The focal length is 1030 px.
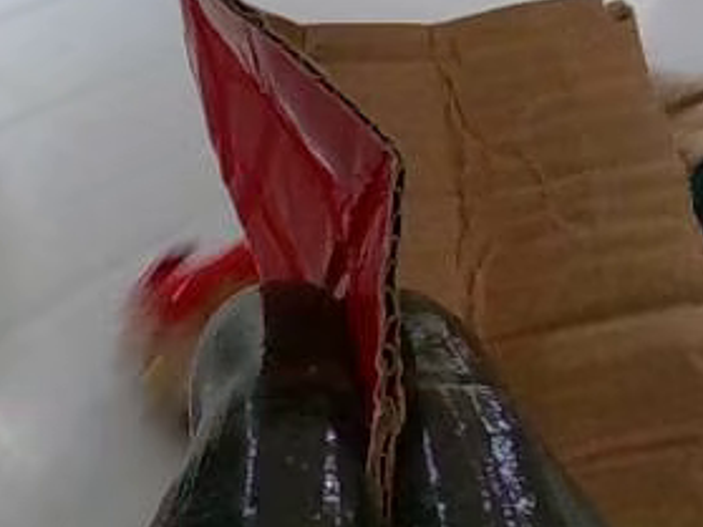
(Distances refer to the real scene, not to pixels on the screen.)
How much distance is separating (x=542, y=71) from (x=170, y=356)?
0.108 meters

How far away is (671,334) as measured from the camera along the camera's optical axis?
0.126 m

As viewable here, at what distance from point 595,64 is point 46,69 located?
34.0 centimetres

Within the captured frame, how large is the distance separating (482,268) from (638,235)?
2.1cm

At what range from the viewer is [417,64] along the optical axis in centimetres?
15.7

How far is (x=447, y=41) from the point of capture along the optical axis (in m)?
0.161

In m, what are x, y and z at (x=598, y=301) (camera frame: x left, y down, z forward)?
(-0.030, 0.005, 0.130)

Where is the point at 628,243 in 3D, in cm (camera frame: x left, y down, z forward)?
(-3.5, -0.3, 13.6)

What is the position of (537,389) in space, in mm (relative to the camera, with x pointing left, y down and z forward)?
(-22, 15, 124)

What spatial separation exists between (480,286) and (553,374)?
1.5cm

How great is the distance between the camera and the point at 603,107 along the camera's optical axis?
0.151 m

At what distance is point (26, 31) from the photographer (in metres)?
0.489

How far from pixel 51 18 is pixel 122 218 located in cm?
21.9

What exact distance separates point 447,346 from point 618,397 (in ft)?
0.128

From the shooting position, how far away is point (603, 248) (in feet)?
0.443

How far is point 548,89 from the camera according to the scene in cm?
15.4

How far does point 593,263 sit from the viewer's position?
0.134m

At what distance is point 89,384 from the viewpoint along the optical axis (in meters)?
0.251
